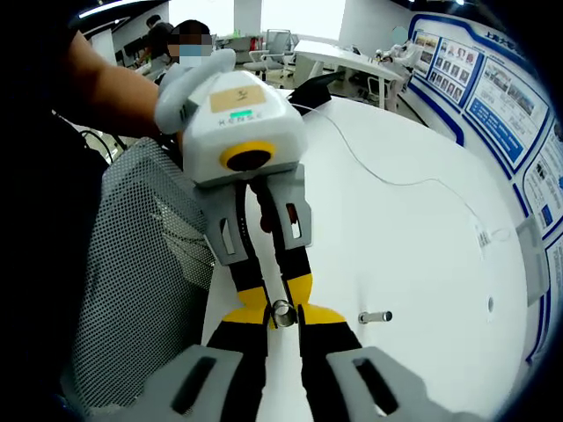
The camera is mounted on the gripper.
I'm trying to figure out if point column 213, row 145 or point column 240, row 204 is closer to the camera. Which?
Answer: Point column 213, row 145
How far back is point column 275, row 150 relative to point column 186, row 131, as seen by the camera?
Answer: 0.8 inches
Which is closer to the camera if you compare point column 288, row 81 and point column 328, row 316?
Answer: Point column 328, row 316
